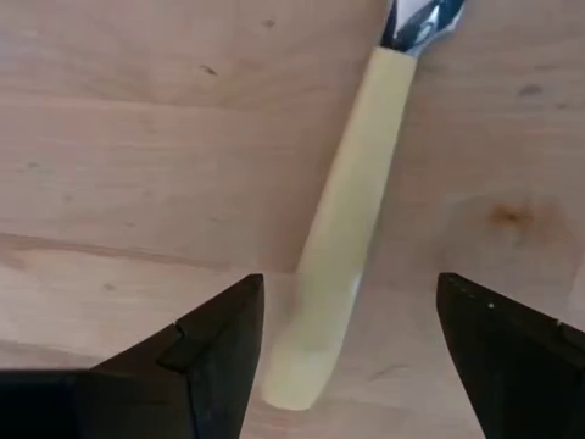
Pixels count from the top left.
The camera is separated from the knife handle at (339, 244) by 4.3 inches.
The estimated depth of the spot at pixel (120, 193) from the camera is 5.0 inches.
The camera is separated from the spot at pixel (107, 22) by 4.2 inches.
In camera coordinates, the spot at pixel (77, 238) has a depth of 5.5 inches.
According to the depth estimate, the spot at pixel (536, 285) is 4.3 inches from the camera.
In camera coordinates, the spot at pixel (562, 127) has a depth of 3.6 inches.
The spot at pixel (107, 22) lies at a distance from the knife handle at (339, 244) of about 3.4 inches.
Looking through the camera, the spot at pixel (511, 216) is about 4.1 inches away.
